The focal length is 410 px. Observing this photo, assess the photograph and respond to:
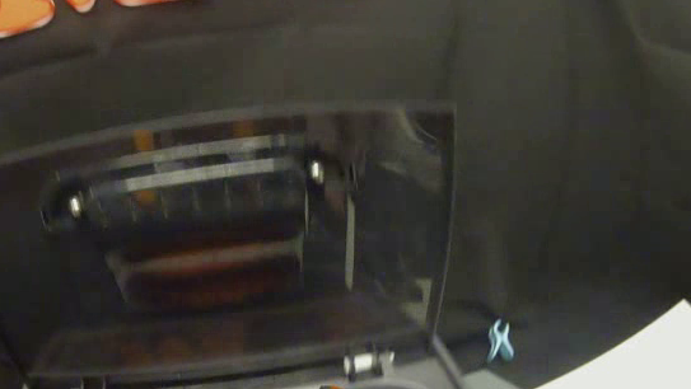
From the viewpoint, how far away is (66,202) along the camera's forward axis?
0.23 meters

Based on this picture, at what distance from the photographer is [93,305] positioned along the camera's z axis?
25.5 cm

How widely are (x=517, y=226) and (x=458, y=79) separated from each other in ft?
1.58

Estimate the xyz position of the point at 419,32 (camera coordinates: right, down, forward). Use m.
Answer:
(0.165, -0.353, 0.727)

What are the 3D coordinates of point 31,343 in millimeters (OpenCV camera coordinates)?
(-251, 143, 242)

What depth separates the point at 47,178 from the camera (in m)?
0.21

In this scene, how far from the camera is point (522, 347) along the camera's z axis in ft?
4.23

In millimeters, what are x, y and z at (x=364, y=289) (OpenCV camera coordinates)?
(18, 85, 319)

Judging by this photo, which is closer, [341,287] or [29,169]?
[29,169]

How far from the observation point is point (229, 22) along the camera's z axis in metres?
0.59

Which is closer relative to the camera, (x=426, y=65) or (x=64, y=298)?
(x=64, y=298)

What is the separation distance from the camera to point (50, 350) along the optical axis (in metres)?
0.25

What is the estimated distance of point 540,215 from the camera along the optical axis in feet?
3.45

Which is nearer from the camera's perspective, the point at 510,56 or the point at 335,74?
the point at 335,74

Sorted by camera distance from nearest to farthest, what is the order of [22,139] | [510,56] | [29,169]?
1. [29,169]
2. [22,139]
3. [510,56]

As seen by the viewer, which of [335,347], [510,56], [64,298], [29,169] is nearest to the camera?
[29,169]

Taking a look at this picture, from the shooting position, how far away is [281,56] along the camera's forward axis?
25.35 inches

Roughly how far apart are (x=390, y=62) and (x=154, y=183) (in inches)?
23.49

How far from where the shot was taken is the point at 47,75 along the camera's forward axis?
1.631 feet

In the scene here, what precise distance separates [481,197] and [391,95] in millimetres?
376

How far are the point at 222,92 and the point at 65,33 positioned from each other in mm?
283

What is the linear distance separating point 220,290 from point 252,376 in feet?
0.37

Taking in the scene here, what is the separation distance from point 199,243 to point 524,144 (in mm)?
886
